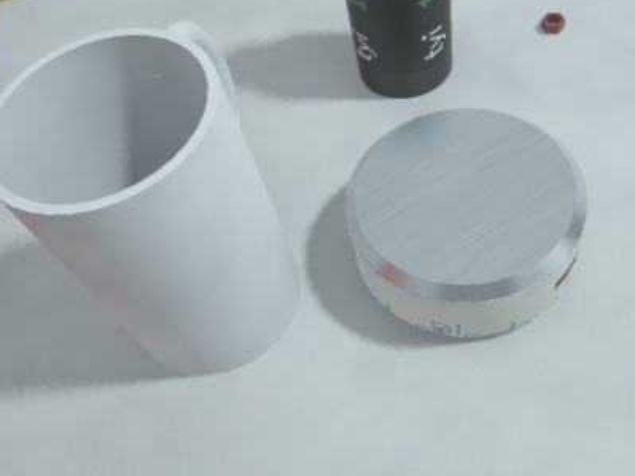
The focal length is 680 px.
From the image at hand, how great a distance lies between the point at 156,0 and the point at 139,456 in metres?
0.258

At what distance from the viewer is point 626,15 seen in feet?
1.035

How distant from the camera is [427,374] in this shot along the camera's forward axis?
0.238 m

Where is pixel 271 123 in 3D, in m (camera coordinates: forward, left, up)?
(0.320, 0.021, 0.054)

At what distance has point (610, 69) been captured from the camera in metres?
0.299

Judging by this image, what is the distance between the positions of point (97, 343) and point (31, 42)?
0.205 meters

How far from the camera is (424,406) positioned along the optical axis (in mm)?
232

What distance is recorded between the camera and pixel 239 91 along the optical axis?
33.6cm

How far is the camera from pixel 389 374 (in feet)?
0.790

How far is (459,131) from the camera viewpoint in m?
0.250

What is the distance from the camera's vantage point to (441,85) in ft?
1.026

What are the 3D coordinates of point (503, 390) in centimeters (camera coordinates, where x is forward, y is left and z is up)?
(22.9, -6.4, -5.2)

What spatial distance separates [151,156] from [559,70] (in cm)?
18.5
